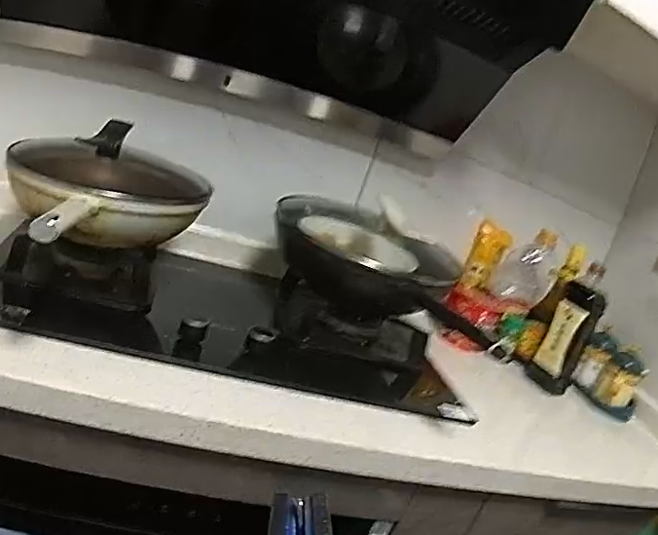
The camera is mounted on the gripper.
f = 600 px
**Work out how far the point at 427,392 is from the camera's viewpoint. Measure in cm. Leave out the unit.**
88

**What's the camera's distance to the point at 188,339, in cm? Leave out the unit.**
76

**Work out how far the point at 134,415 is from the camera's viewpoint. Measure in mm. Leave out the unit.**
611

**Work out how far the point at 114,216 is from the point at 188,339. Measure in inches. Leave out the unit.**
7

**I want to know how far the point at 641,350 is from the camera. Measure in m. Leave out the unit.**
1.19

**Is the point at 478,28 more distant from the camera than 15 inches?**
Yes

